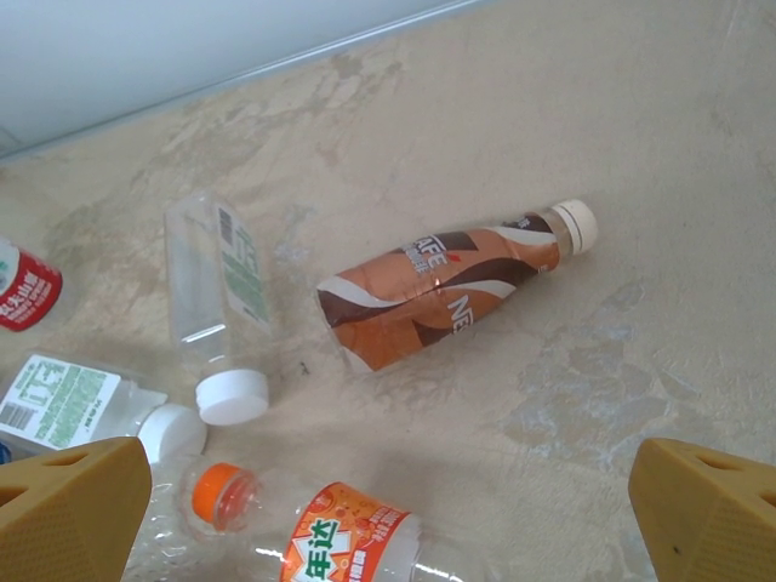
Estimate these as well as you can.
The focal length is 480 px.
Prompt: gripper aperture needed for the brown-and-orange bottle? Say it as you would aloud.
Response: five centimetres

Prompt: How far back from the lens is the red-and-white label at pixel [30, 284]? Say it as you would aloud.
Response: thirty-seven centimetres

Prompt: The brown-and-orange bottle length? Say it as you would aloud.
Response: sixteen centimetres

